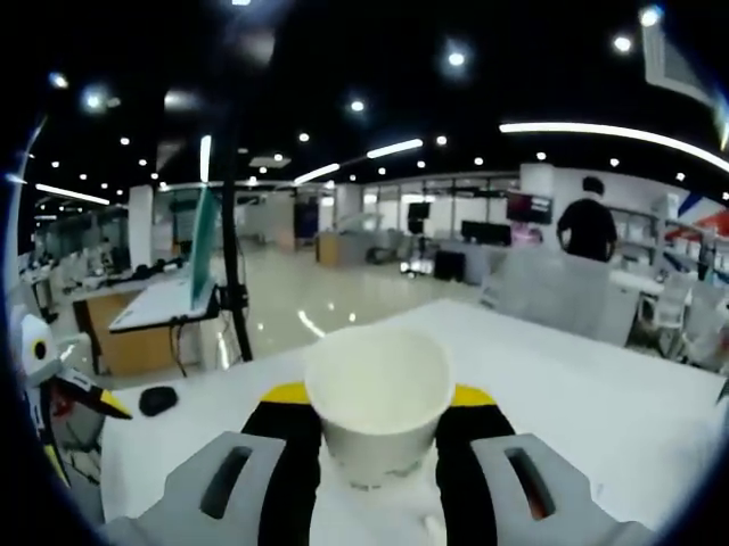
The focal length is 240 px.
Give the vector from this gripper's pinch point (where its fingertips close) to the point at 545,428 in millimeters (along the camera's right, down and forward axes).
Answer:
(286, 212, 157)

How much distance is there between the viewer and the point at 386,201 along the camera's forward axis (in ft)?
19.07

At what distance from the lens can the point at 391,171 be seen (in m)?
5.61

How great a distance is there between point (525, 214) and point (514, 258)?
197.1 cm

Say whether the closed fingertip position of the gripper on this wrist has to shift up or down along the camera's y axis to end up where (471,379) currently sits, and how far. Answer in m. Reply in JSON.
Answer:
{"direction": "down", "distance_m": 0.168}

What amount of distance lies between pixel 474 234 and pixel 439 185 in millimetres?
1776

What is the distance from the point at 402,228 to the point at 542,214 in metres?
3.95

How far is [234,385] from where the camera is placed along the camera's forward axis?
0.40m

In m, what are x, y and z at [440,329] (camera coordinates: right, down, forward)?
(0.199, 0.163, 0.724)

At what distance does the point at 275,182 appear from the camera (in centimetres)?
560.1

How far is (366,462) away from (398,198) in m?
6.07

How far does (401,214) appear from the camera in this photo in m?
5.87

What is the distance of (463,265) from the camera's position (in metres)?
4.17

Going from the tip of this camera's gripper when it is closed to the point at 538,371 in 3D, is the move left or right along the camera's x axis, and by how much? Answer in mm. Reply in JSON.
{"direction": "right", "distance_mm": 381}

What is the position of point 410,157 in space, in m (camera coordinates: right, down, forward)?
(0.854, -2.985, 5.470)

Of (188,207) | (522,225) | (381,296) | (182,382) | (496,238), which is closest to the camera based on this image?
(182,382)

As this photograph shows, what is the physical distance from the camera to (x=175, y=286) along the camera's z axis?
1.782 ft

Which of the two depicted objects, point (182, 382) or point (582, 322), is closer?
point (182, 382)

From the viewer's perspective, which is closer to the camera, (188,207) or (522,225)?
(522,225)

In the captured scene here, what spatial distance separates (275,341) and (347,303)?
4.398 feet

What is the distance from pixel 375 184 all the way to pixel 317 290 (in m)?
3.23

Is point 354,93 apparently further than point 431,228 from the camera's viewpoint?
No

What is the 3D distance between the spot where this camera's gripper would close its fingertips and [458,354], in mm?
507

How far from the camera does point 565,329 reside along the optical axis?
65.0cm

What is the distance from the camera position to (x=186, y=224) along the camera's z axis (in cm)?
494.6

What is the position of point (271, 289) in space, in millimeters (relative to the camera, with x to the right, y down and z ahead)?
(-1797, 213, 3884)

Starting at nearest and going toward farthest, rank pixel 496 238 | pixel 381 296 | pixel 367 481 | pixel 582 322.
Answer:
pixel 367 481 → pixel 582 322 → pixel 381 296 → pixel 496 238
